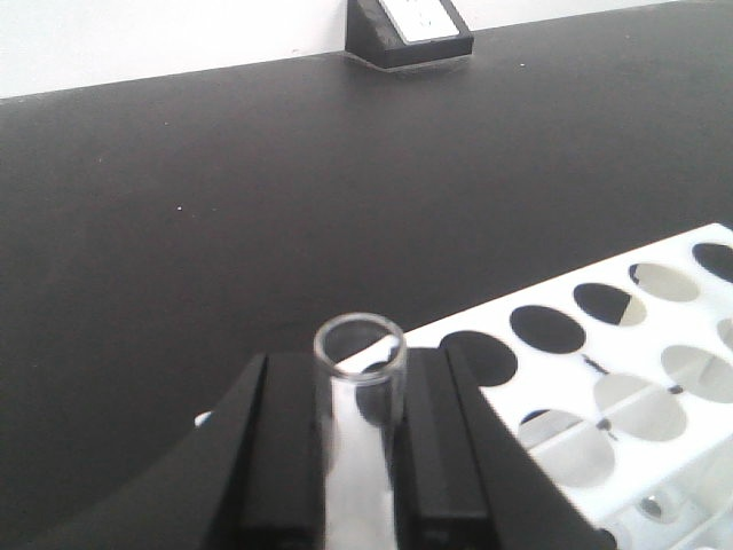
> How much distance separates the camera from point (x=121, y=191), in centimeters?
44.2
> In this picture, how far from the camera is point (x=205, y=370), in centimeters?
29.6
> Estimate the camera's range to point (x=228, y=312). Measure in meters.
0.334
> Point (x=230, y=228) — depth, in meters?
0.406
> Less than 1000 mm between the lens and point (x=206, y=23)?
Yes.
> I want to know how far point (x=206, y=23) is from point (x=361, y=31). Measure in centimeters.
19.3
